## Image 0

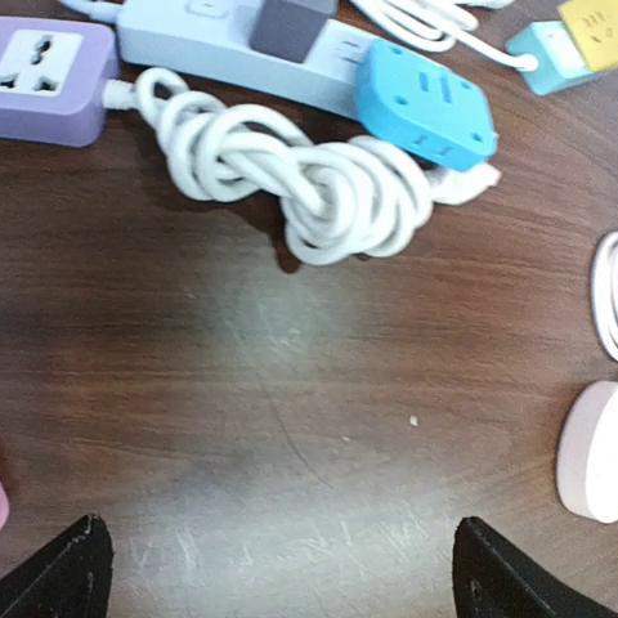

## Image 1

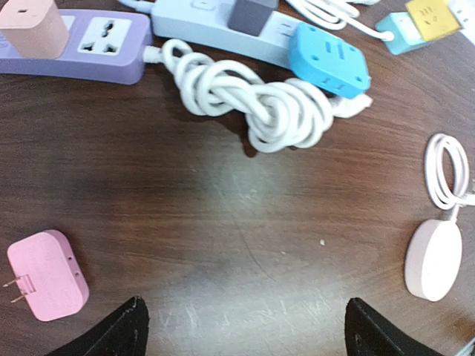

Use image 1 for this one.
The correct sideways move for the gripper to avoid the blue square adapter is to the left.
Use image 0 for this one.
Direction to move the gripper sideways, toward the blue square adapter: right.
